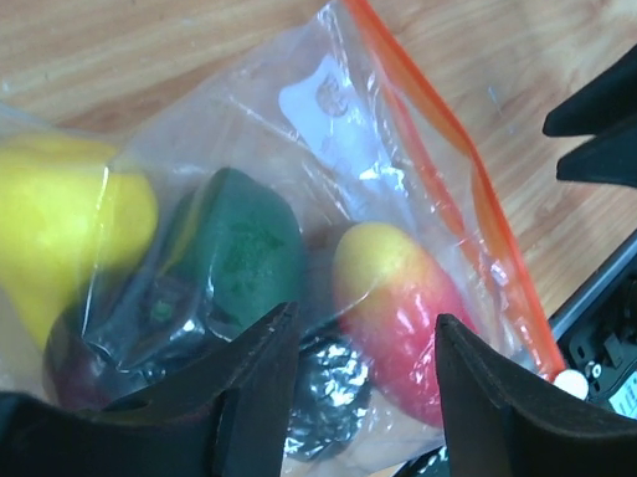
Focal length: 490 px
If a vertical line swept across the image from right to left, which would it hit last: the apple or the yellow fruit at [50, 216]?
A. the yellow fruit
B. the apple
A

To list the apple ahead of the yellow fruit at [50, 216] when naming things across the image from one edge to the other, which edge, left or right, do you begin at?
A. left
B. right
B

